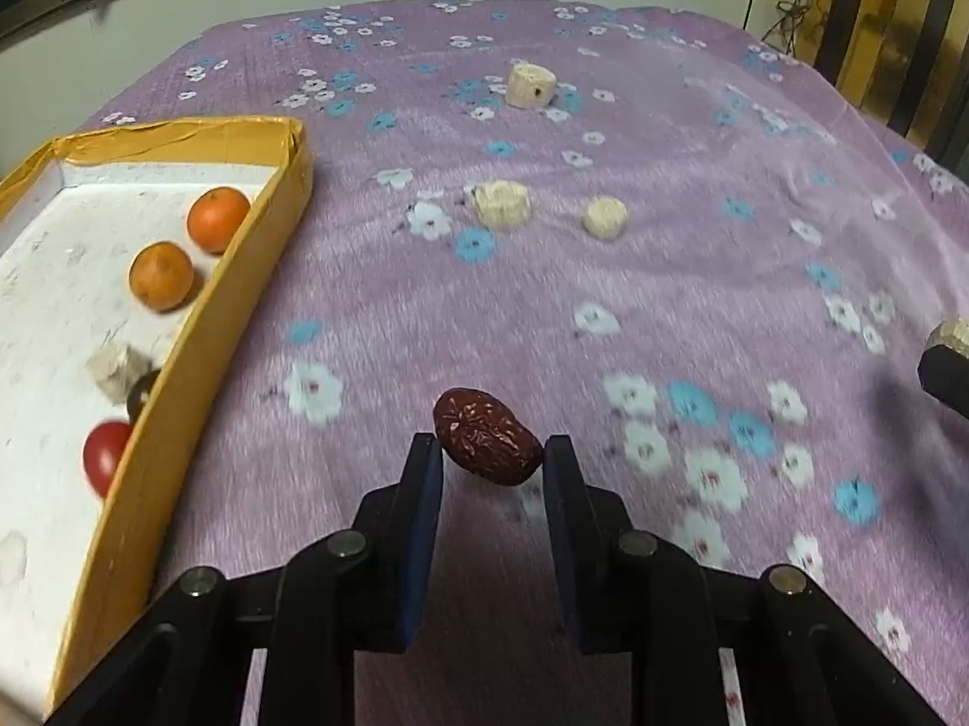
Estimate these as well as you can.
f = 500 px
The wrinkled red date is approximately 19mm in width.
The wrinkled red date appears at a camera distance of 114mm.
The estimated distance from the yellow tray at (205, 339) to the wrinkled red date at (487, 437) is 105mm.
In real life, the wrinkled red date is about 30mm long.
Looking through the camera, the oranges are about 179mm away.
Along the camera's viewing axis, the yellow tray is 151mm out.
